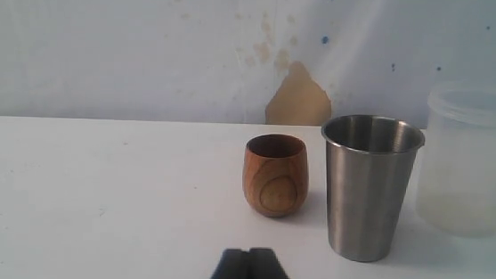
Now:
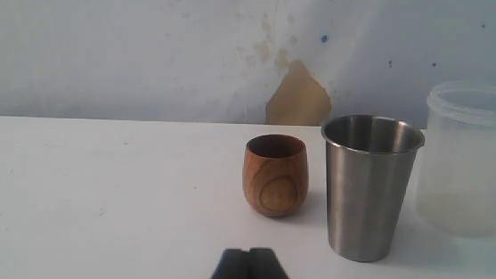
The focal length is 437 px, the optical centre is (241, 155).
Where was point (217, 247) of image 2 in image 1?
[217, 247]
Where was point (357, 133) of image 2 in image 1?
[357, 132]
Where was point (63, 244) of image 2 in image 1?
[63, 244]
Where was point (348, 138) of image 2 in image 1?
[348, 138]
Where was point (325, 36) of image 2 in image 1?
[326, 38]
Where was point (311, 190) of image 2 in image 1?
[311, 190]
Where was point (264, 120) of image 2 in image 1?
[263, 121]
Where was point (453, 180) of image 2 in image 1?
[453, 180]
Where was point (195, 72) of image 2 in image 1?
[195, 73]
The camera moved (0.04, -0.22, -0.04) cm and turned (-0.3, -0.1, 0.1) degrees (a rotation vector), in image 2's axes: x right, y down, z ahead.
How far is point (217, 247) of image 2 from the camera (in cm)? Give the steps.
Match in image 1: (217, 247)
Lens distortion: small
Without the rotation = (217, 247) rotated by (0.3, 0.1, -0.1) degrees = (218, 245)
Disparity in y = 245 - 247 = -2 px, too small to triangulate
Depth by eye ≈ 44.8 cm
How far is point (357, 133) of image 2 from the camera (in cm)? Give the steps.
Match in image 1: (357, 132)
Lens distortion: small
Without the rotation = (357, 132) rotated by (0.3, 0.1, -0.1) degrees = (358, 129)
Disparity in y = 129 - 133 = -4 px, too small to triangulate
Depth by eye ≈ 44.1 cm
